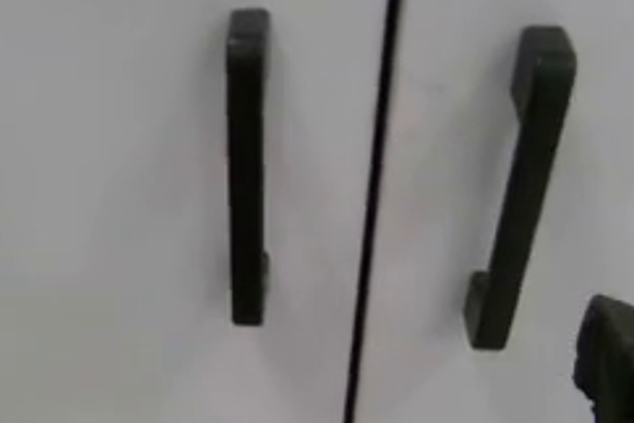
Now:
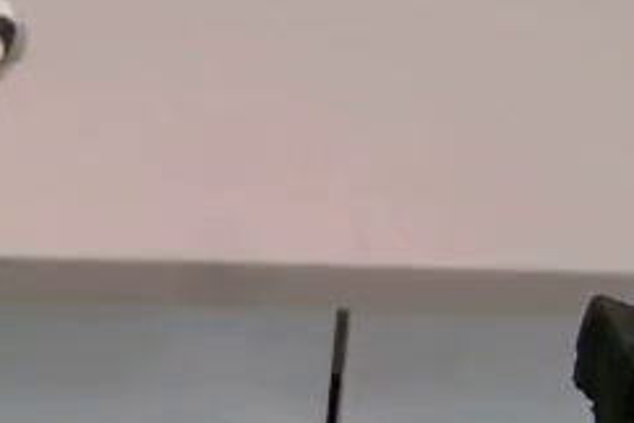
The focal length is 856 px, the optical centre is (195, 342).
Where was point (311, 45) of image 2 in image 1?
out of view
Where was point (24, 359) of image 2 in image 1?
out of view
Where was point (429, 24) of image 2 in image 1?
out of view
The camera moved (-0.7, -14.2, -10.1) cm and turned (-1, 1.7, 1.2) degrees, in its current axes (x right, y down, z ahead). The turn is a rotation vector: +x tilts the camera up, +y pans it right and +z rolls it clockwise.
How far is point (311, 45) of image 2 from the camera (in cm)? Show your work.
In image 1: out of view, so can't triangulate
Depth by eye ≈ 41.1 cm
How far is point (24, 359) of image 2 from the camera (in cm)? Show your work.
In image 1: out of view, so can't triangulate
Depth by eye ≈ 32.8 cm
